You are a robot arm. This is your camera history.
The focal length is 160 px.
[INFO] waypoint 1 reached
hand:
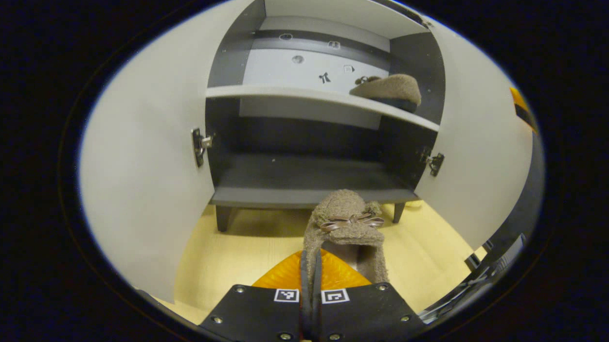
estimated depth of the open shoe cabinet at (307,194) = 11.6 in
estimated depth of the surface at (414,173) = 13.7 in
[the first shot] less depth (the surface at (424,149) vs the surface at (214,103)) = The surface at (214,103)
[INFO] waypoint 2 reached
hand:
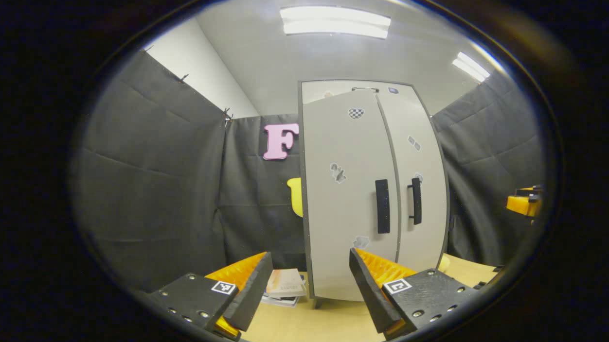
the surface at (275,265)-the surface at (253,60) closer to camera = The surface at (275,265)
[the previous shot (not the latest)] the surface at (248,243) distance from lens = 11.5 in
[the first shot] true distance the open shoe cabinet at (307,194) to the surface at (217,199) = 6.6 in
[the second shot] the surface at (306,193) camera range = 18.9 in
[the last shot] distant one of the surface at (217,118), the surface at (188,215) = The surface at (217,118)
